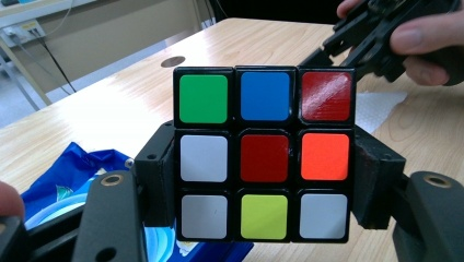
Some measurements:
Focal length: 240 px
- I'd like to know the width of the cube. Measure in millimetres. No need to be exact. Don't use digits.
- sixty millimetres
